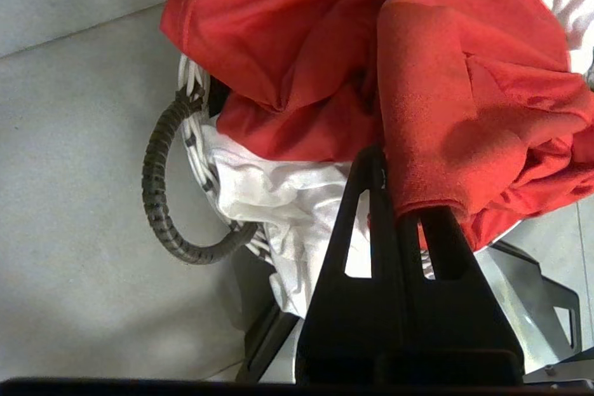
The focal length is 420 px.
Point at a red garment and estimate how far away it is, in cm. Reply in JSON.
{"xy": [332, 20], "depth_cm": 29.3}
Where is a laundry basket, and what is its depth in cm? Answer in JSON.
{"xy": [202, 91], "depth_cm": 31.2}
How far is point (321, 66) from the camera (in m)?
0.297
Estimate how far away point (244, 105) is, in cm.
31.3
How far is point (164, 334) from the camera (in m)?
0.689
